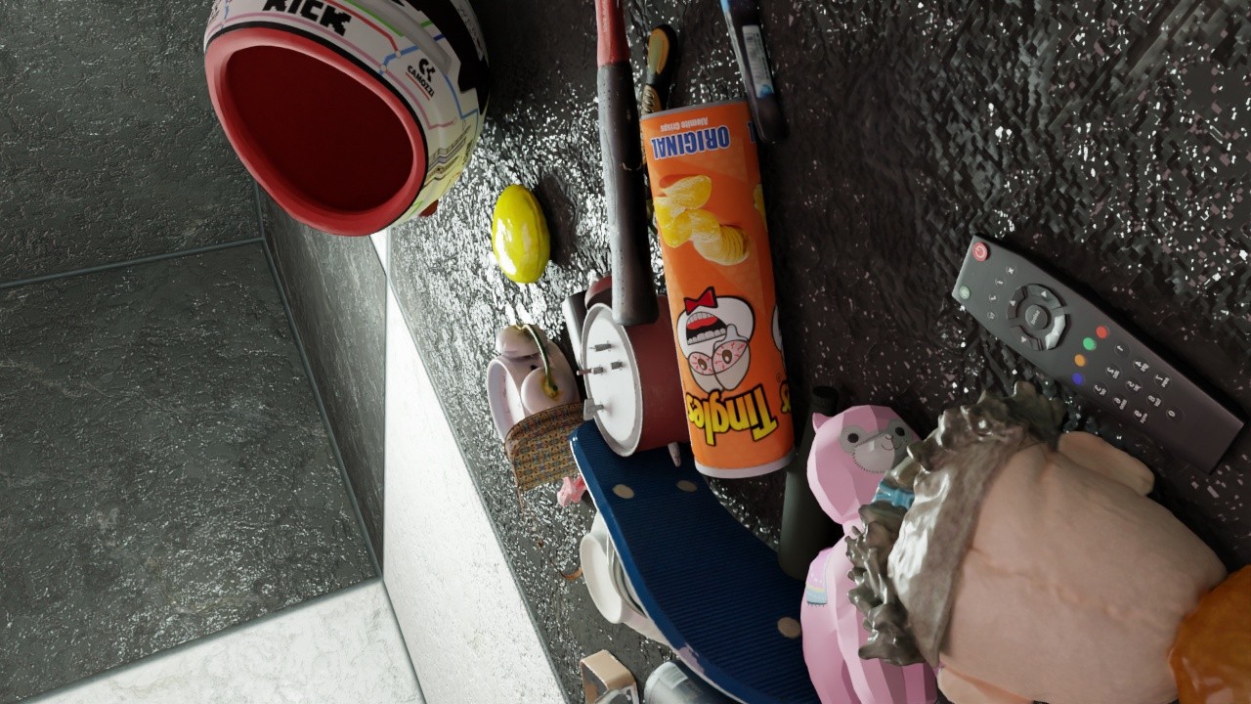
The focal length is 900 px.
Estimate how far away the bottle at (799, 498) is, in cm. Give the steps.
Opposite edges: (817, 386), (802, 580)
Real span across the view: about 11.2 cm
Span in pixels = sqrt((817 - 802)^2 + (580 - 386)^2) = 195 px
Depth = focal length * real span / span in pixels = 900 * 11.2 / 195 = 51.7 cm
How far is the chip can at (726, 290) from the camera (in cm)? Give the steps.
Opposite edges: (692, 105), (752, 476)
Real span across the view: about 22.0 cm
Span in pixels = sqrt((752 - 692)^2 + (476 - 105)^2) = 376 px
Depth = focal length * real span / span in pixels = 900 * 22.0 / 376 = 52.7 cm
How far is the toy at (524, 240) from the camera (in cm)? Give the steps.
Opposite edges: (520, 184), (520, 284)
Real span across the view: about 9.2 cm
Span in pixels = 284 - 184 = 100 px
Depth = focal length * real span / span in pixels = 900 * 9.2 / 100 = 82.8 cm
